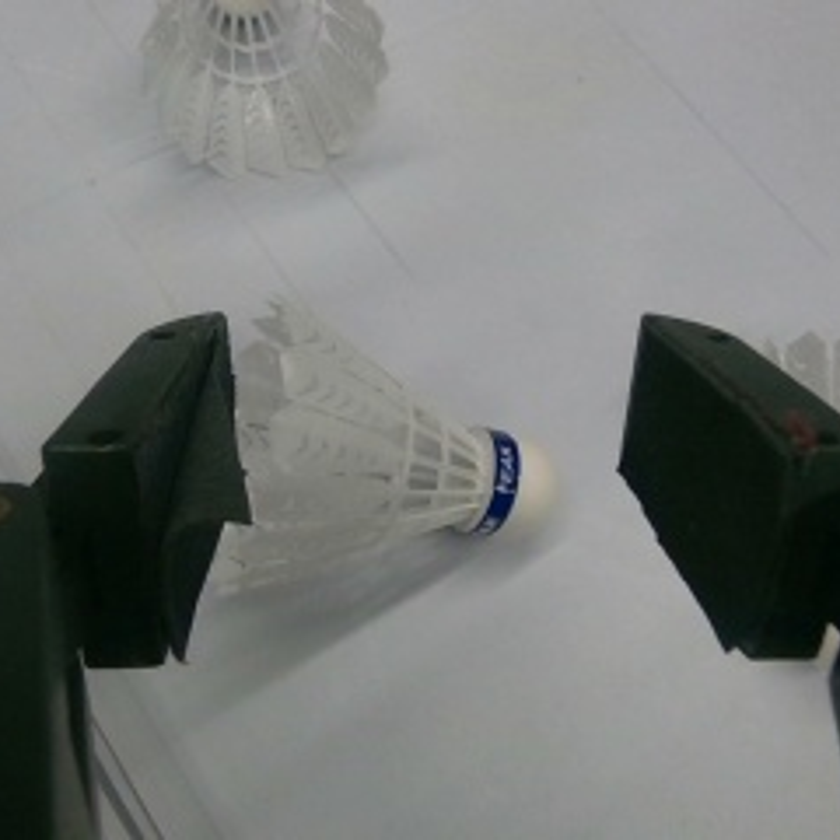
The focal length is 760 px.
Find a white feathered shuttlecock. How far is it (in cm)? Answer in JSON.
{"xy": [264, 64], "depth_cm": 23.5}
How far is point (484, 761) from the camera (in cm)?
17.7
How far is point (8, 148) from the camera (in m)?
0.21
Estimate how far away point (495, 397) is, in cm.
20.9
